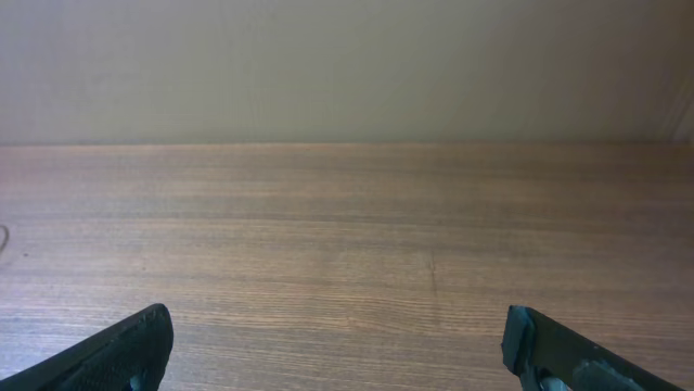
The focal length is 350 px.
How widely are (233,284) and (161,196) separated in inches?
8.63

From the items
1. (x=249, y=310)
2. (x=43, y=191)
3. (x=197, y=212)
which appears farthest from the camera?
(x=43, y=191)

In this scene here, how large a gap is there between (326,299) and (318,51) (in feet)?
1.290

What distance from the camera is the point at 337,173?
0.511 metres

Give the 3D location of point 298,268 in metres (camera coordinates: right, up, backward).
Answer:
(-0.044, -0.073, -0.347)

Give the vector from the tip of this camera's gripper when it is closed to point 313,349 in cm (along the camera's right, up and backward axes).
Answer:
(-2.3, -8.4, -17.6)

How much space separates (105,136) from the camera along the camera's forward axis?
64.7 centimetres

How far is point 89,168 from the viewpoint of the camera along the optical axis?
21.93 inches

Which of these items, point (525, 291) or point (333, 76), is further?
point (333, 76)

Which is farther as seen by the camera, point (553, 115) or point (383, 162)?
point (553, 115)

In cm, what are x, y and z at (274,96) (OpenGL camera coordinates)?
(-11.5, 16.4, -58.7)

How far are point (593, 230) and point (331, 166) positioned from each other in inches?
13.33

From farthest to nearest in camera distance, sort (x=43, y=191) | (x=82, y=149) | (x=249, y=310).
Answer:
(x=82, y=149), (x=43, y=191), (x=249, y=310)

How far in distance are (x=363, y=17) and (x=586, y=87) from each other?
1.192 feet

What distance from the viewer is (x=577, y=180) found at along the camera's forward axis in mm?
472

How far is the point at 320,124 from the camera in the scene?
0.607 metres

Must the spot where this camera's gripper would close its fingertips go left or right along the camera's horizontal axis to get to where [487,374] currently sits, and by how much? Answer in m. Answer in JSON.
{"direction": "right", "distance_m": 0.103}

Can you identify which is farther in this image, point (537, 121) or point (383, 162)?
point (537, 121)

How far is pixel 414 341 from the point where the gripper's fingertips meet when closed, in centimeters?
20.3

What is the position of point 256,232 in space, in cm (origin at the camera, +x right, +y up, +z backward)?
(-9.8, -4.3, -39.8)

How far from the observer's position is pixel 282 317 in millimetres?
297

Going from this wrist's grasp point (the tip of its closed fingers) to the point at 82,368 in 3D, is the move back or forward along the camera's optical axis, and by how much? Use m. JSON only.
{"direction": "back", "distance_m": 0.032}

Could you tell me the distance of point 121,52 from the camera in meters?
0.567

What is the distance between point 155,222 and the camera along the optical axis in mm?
424

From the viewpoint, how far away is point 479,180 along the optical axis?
0.478m

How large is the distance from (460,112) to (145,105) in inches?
21.27

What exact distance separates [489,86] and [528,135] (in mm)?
114
